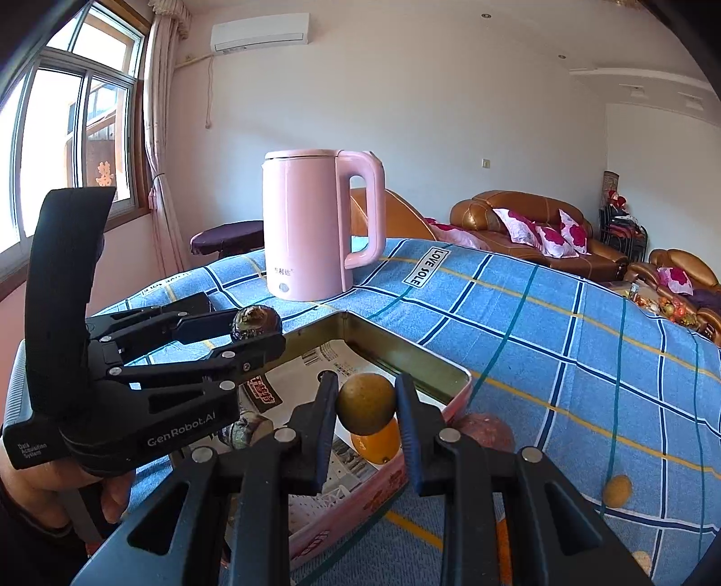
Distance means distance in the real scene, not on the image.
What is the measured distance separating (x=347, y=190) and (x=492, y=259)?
0.789 ft

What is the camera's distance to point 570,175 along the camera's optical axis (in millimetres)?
2451

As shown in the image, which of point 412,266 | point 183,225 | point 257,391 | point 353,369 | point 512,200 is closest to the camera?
point 257,391

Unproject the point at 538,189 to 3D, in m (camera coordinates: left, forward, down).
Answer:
(-1.980, 2.466, -1.377)

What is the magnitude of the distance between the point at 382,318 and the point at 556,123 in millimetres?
3655

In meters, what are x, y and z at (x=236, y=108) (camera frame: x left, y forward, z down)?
(1.013, 1.594, -1.610)

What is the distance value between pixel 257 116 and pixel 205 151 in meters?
0.50

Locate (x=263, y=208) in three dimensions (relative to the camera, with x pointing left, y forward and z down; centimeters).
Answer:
(14.8, 37.0, -15.1)

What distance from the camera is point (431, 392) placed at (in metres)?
0.23

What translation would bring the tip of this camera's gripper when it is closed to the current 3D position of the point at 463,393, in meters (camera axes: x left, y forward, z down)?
(-0.065, 0.043, 0.019)

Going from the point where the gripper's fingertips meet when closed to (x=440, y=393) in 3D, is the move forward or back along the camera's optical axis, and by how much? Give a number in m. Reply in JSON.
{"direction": "forward", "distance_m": 0.092}

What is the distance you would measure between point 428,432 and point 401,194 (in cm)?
243.4

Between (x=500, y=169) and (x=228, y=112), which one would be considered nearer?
(x=228, y=112)

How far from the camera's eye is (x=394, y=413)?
11.1cm

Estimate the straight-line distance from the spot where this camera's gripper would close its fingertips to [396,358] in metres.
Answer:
0.12

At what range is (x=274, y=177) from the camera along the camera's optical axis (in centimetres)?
33.2

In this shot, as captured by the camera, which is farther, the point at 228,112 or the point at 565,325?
the point at 228,112

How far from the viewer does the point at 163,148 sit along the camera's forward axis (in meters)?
1.32

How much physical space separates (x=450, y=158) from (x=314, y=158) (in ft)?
7.81

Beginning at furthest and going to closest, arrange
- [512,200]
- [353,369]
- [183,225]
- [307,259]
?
[512,200] > [183,225] > [307,259] > [353,369]

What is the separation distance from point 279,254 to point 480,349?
292mm

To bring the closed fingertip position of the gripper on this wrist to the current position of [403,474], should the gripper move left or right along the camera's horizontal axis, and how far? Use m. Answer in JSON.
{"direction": "right", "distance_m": 0.022}

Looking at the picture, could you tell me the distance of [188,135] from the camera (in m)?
1.57

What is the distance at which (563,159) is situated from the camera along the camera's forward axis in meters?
2.35

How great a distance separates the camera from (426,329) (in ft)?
1.05

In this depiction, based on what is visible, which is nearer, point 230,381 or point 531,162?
point 230,381

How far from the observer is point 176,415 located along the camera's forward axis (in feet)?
0.26
